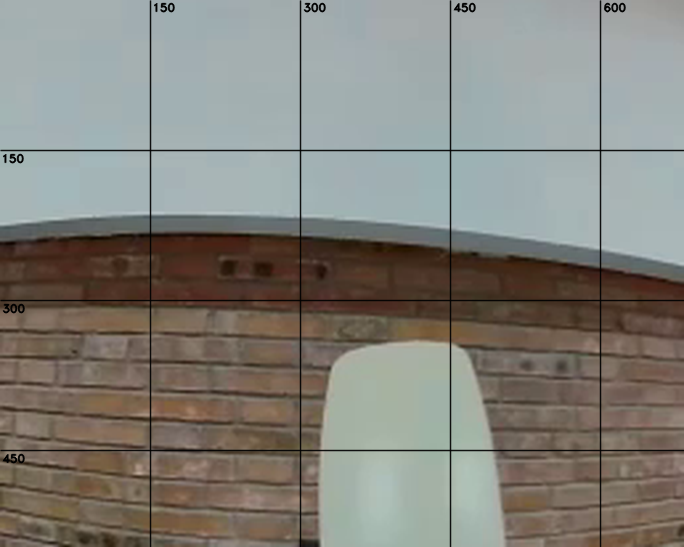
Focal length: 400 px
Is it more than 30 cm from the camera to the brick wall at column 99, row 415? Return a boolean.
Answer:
True
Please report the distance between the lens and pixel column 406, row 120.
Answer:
I'd estimate 77.3 cm.
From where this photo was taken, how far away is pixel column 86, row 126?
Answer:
It's roughly 80.2 cm from the lens.
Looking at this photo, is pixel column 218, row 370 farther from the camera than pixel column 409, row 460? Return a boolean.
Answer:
True
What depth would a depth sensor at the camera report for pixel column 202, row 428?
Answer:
76.5 cm from the camera.
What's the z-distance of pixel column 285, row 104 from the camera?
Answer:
78.8 cm, roughly.
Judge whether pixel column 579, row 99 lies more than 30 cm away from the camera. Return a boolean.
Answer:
True
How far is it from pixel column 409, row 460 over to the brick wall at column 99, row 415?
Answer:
The distance is about 91.1 cm.
